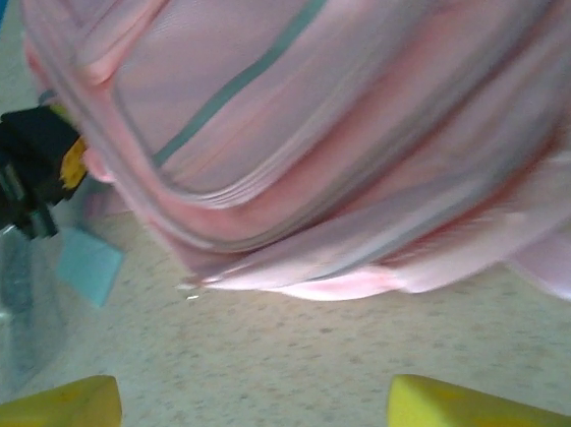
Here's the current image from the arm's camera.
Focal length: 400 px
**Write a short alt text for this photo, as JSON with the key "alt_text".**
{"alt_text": "A pink bag with zippers seen close up above a speckled beige surface, with yellow gripper fingers at the bottom edge."}

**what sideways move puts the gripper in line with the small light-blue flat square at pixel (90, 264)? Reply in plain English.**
Probably 14.6 cm to the left.

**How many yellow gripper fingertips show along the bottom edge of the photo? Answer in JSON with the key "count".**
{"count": 2}

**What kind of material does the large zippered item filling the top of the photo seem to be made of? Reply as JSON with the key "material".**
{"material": "fabric"}

